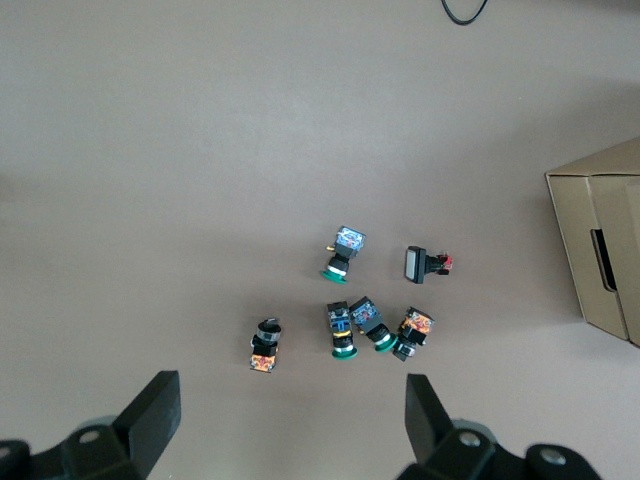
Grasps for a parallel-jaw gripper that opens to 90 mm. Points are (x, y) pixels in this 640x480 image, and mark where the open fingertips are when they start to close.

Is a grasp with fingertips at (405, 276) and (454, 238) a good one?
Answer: No

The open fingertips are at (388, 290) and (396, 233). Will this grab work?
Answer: No

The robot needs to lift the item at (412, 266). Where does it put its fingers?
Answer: [[400, 275], [451, 251]]

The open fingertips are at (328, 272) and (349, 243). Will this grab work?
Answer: No

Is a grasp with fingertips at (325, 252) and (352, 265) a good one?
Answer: Yes

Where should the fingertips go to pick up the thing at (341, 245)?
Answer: [[325, 244], [359, 261]]

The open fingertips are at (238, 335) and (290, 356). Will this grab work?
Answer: Yes

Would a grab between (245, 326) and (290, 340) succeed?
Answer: Yes

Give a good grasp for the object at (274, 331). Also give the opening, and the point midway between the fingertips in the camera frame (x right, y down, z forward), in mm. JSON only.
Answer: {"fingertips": [[246, 339], [284, 346]], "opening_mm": 57, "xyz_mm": [-86, 151, 578]}

